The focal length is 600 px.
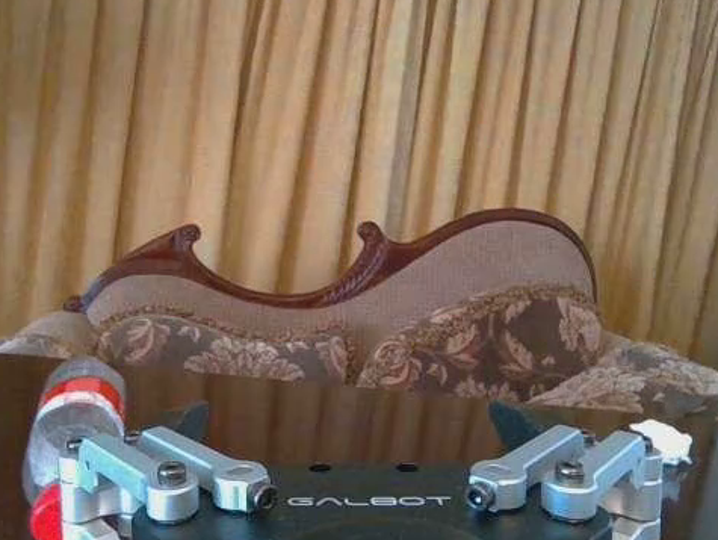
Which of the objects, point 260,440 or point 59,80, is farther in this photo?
point 59,80

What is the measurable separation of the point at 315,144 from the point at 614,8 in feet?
4.494

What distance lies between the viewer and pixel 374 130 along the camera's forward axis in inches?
93.06

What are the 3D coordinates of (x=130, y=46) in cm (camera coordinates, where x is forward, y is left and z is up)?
(216.2, 85.0, 83.4)

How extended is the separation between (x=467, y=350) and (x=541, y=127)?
4.152 ft

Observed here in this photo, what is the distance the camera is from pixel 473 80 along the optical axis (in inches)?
96.41

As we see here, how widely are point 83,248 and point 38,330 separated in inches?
29.97

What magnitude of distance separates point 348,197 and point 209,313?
0.900 metres

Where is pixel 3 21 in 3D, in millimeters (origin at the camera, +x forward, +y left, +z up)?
(2058, 1280, 896)

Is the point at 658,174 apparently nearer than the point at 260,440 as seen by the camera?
No

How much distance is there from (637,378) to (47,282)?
2022 mm

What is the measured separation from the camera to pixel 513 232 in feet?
6.431

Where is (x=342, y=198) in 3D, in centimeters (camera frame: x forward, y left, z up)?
(236.3, 6.8, 28.1)

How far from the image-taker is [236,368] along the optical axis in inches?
61.66

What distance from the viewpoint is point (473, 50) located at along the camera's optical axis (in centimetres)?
242.5

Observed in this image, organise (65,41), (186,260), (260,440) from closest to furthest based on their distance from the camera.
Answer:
(260,440) < (186,260) < (65,41)

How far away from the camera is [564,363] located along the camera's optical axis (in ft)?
5.615

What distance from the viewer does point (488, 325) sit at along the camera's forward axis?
1709 millimetres

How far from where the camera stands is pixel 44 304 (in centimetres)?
222.1

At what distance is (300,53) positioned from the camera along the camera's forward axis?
2.287 meters

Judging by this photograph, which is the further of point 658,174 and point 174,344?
point 658,174

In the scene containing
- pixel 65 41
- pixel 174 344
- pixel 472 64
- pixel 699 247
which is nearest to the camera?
pixel 174 344

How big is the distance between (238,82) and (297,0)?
0.392 meters
